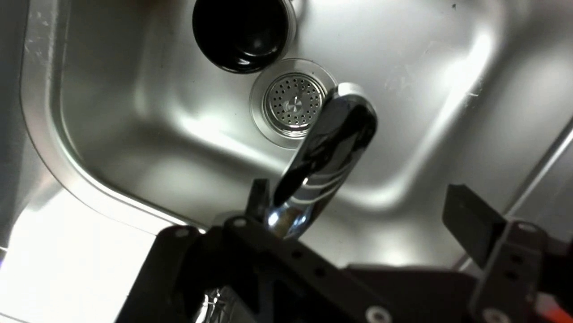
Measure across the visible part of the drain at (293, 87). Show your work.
Physical span: about 11.1 cm
Endpoints: (263, 134), (311, 62)
Span in the image = sqrt((311 - 263)^2 + (134 - 62)^2) = 87 px
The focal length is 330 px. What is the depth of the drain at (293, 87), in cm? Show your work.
Distance = focal length * physical span / span in the image = 330 * 11.1 / 87 = 42.1 cm
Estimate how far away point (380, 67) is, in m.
0.403
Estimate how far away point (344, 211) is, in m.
0.463
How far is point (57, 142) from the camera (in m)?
0.313
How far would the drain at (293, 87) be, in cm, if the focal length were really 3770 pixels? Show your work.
Distance = focal length * physical span / span in the image = 3770 * 11.1 / 87 = 481.0 cm
